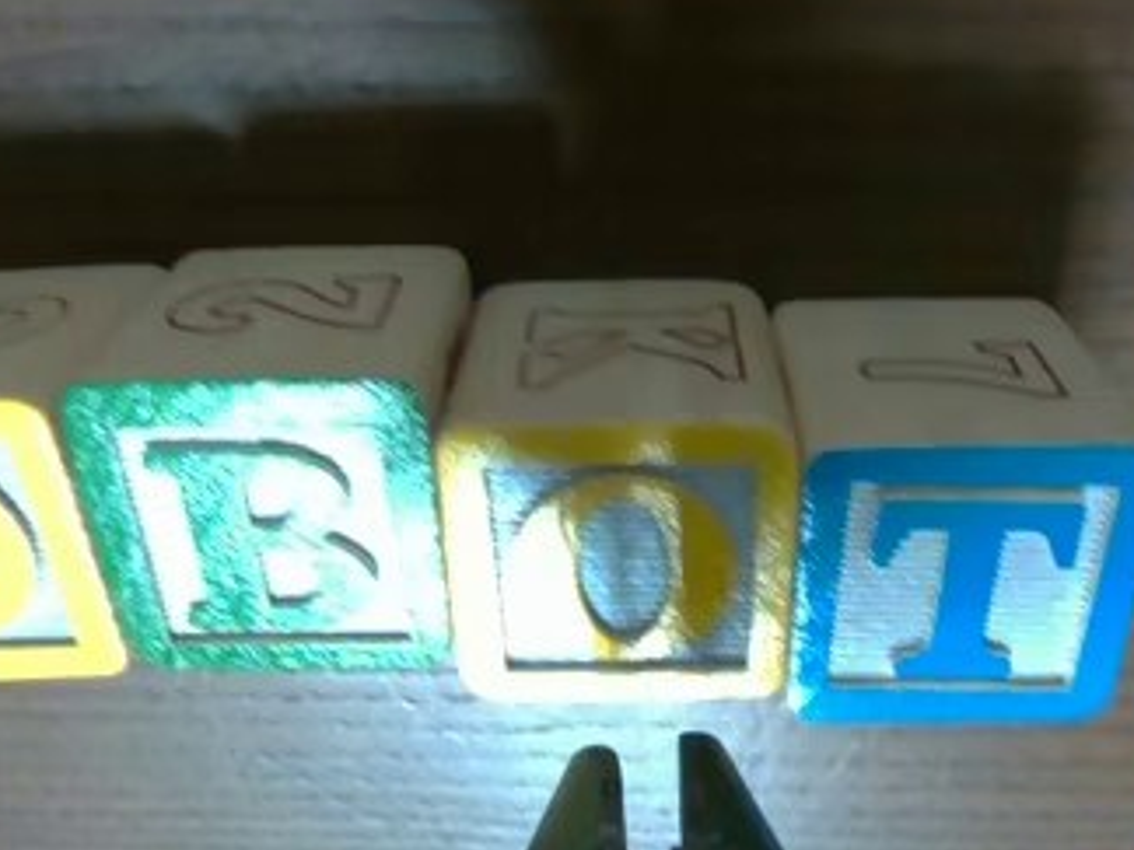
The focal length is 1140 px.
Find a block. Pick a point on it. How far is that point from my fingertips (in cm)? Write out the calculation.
Where the fingertips would meet: pixel (613, 838), depth ≈ 9.5 cm
Block: pixel (981, 456), depth ≈ 9.2 cm
Ahead = object depth − fingertip depth = 9.2 − 9.5 = -0.3 cm
Right of the fingertips ≈ 3.0 cm
Down from the fingertips ≈ -3.2 cm
Distance = √(ahead² + right² + down²) = √((-0.3)² + 3.0² + (-3.2)²) = 4.4 cm
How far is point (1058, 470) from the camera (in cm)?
9.3
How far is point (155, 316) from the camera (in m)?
0.102
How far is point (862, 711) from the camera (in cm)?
10.5
